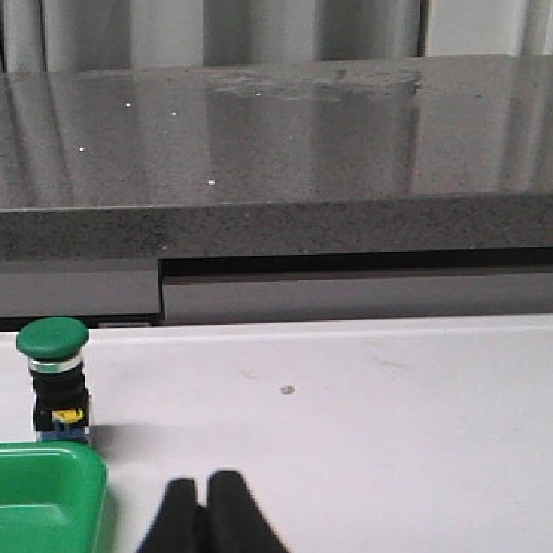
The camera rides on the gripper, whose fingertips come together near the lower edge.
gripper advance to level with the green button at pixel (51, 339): 26.4 cm
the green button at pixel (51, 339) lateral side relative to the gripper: left
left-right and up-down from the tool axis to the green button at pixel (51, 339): left by 8.3 cm / down by 7.0 cm
